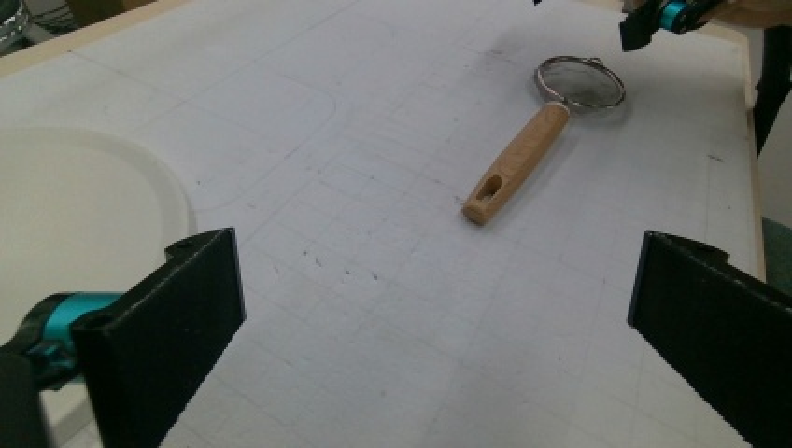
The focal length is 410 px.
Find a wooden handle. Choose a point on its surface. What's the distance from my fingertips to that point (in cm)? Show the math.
Where the fingertips would meet: pixel (430, 251), depth ≈ 11.4 cm
Wooden handle: pixel (510, 170), depth ≈ 24.3 cm
Ahead = object depth − fingertip depth = 24.3 − 11.4 = 12.9 cm
Right of the fingertips ≈ 5.9 cm
Down from the fingertips ≈ -4.0 cm
Total distance = √(ahead² + right² + down²) = √(12.9² + 5.9² + (-4.0)²) = 14.7 cm
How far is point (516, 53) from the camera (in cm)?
38.5
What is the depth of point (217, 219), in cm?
22.4
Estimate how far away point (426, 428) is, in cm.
16.1
